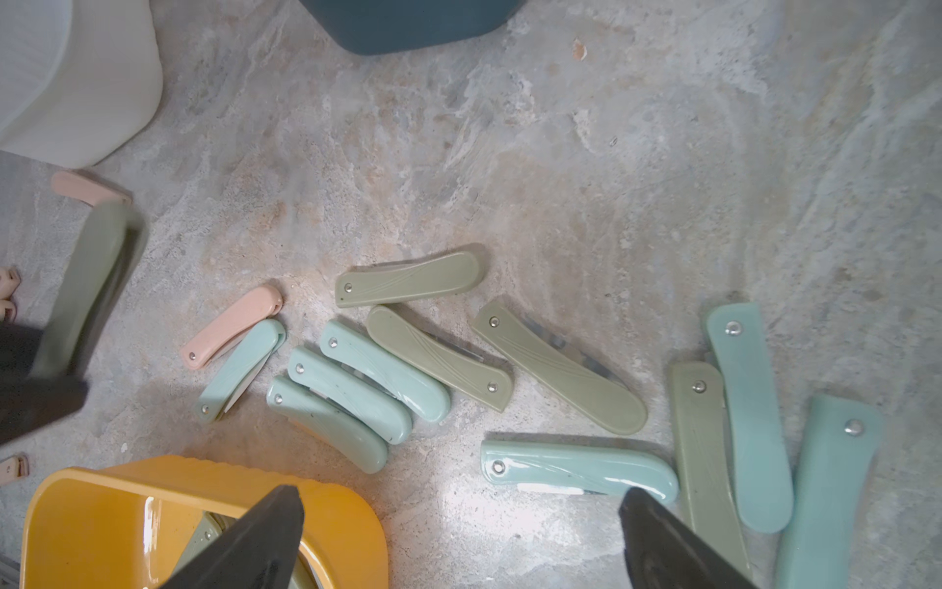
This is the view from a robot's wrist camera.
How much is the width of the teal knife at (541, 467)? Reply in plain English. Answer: roughly 0.024 meters
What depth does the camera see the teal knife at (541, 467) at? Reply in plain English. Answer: Its depth is about 0.176 meters.
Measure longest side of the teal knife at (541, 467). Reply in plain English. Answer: About 0.097 meters.
